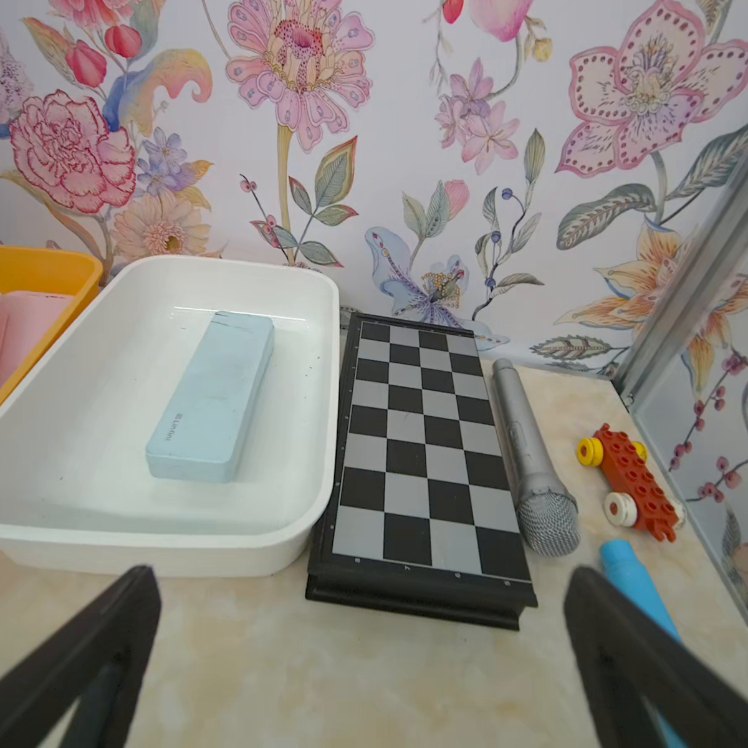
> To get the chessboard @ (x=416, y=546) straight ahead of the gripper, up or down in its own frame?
Move down.
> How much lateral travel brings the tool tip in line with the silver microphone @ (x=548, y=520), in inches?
Something like 5.7 in to the right.
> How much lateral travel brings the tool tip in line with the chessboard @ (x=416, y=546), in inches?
Something like 1.4 in to the right.
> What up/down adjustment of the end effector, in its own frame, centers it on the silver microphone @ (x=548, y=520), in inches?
Shift 6.6 in down.
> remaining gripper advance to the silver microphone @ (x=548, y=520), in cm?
18.4 cm or so.
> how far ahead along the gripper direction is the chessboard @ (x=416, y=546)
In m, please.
Estimated 0.157 m.
